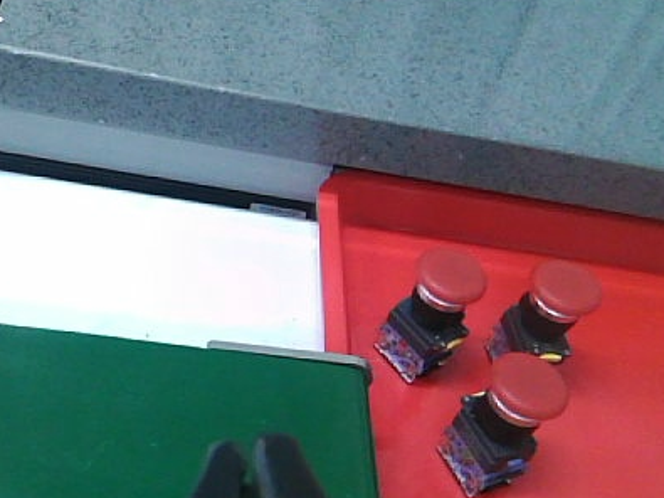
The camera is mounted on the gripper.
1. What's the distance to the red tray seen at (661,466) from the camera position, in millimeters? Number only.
466
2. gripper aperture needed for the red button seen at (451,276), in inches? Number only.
1.4
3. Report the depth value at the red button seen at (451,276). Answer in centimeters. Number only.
43.0
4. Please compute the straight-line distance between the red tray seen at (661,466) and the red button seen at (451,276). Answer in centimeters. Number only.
16.8
